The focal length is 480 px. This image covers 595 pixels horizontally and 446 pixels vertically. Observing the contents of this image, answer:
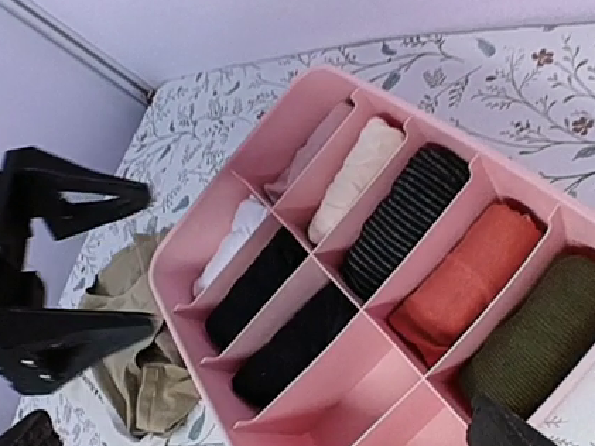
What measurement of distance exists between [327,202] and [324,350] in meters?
0.11

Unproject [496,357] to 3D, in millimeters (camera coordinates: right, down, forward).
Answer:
(104, 71, 231)

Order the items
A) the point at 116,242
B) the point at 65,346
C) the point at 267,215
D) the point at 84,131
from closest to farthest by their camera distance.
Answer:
the point at 65,346
the point at 267,215
the point at 116,242
the point at 84,131

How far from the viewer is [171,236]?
403mm

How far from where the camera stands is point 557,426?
241mm

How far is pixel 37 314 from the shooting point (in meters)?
0.19

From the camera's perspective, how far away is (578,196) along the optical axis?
0.29 metres

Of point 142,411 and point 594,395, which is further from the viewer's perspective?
point 142,411

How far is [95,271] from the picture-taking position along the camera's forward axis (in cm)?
63.7

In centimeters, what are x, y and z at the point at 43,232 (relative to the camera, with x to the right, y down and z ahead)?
(-40.5, 1.9, 69.7)

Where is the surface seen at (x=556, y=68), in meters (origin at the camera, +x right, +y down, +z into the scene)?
(0.207, -0.118, 0.331)

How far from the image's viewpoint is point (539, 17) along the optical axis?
1.162 feet

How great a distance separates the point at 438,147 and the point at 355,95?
0.09 metres

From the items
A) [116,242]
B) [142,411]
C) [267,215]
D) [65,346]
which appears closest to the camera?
[65,346]

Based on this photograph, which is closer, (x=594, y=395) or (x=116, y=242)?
(x=594, y=395)

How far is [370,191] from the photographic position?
0.32 meters

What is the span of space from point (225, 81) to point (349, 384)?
45.0 cm

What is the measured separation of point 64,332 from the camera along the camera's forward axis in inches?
7.62

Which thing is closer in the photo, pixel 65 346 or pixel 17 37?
pixel 65 346

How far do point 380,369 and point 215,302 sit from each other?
140mm

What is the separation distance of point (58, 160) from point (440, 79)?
12.53 inches

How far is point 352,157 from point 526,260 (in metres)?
0.14

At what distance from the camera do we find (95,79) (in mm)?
748
